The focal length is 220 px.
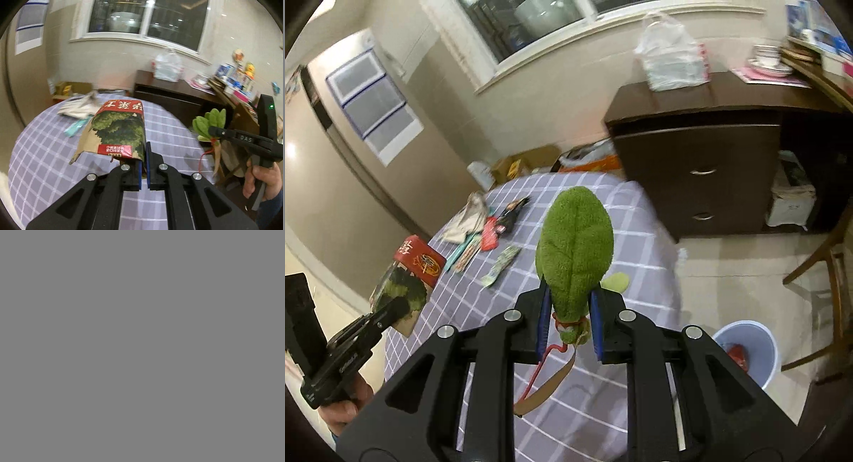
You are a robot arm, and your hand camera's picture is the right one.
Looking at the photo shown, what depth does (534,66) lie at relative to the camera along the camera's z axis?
0.917m

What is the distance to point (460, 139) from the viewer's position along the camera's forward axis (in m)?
1.521

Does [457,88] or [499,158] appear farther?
[499,158]

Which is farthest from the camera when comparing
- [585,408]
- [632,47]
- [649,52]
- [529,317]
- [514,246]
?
[632,47]

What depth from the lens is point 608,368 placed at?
153 mm

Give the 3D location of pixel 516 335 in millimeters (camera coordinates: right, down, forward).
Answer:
(-20, 43, 71)

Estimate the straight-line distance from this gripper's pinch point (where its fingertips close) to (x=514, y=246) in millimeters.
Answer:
190

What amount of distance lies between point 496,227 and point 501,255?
63mm

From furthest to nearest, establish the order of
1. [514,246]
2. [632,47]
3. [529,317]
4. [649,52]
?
[632,47]
[649,52]
[514,246]
[529,317]

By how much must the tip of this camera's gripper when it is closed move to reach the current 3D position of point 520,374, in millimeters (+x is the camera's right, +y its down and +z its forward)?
(-52, 120, 48)

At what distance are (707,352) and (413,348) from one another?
0.419m

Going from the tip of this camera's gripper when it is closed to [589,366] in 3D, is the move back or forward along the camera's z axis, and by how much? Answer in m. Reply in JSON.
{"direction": "forward", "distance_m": 0.031}

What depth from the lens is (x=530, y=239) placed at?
30.9cm

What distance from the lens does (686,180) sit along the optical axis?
2.222 ft

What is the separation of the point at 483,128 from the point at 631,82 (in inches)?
40.84

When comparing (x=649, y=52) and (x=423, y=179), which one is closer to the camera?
(x=649, y=52)

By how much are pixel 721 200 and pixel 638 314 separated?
80.8 centimetres

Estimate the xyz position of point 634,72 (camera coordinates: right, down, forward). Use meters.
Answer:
(0.288, -0.661, 0.792)

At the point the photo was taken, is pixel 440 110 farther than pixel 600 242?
Yes

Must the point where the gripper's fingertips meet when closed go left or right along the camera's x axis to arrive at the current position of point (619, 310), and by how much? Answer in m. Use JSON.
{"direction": "right", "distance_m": 0.019}

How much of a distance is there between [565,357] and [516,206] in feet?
0.823

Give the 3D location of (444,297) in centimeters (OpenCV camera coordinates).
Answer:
(-21.1, 13.0, 30.9)

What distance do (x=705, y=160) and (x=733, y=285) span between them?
523 millimetres

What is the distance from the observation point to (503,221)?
0.341m

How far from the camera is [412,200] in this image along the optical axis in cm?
84.2

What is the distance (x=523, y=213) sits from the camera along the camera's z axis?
0.360 m

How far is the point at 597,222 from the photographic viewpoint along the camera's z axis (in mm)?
99
